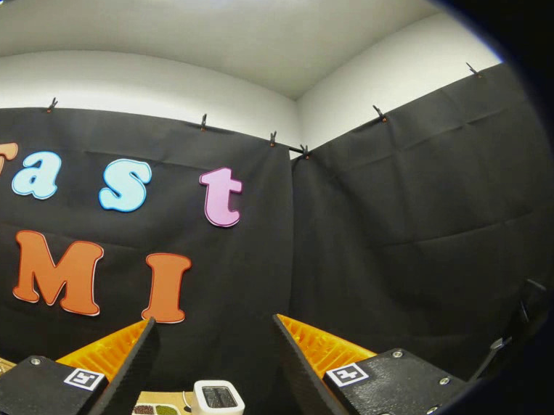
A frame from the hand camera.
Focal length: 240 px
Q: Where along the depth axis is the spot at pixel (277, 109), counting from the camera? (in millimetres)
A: 2076 millimetres
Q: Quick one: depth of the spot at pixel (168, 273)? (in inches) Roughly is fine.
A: 28 inches
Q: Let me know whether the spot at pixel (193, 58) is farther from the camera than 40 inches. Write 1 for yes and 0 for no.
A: 1
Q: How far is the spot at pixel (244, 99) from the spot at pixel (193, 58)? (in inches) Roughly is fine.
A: 26 inches
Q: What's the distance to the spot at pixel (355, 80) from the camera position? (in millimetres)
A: 1489 millimetres
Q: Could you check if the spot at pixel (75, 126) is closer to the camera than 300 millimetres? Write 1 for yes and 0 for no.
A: 0
